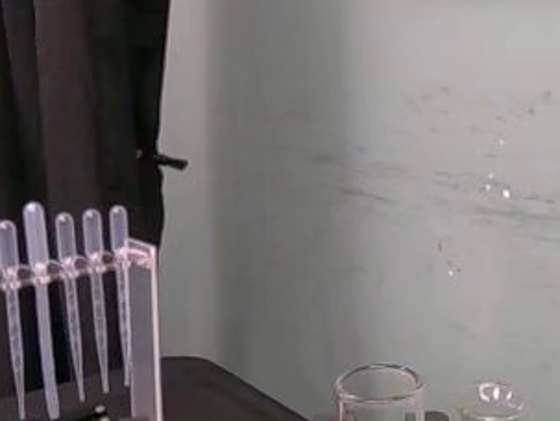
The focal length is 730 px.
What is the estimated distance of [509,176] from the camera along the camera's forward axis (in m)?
0.813

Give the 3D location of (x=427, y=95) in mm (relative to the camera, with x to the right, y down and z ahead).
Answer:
(187, -146, 903)

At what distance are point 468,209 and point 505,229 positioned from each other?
0.192 ft

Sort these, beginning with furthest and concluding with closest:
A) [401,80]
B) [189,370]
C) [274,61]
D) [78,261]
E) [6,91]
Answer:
1. [274,61]
2. [6,91]
3. [401,80]
4. [189,370]
5. [78,261]

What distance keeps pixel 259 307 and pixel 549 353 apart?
2.033 feet

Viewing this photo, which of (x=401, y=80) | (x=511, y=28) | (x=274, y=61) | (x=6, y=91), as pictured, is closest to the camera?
(x=511, y=28)

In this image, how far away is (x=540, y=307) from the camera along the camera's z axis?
31.62 inches

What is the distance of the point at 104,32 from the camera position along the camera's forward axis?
3.211 ft

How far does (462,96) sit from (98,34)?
0.482 m

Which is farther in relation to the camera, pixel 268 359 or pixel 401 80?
pixel 268 359

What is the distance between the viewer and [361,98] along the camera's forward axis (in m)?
1.012

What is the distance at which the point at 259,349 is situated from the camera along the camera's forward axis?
4.399 ft

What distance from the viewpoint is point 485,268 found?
2.828 feet

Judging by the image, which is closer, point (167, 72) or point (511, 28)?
point (511, 28)

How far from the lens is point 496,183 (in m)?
0.830

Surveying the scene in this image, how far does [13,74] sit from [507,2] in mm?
664

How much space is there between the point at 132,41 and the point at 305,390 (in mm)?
642

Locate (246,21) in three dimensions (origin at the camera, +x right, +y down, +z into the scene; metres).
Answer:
(-0.056, -0.322, 1.232)

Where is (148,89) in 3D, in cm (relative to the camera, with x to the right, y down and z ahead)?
(-21.7, -20.2, 122.4)

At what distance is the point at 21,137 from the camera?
104.9 centimetres

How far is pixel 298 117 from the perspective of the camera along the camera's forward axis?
3.752 ft

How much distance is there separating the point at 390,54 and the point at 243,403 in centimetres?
48.2

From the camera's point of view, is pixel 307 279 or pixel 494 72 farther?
pixel 307 279
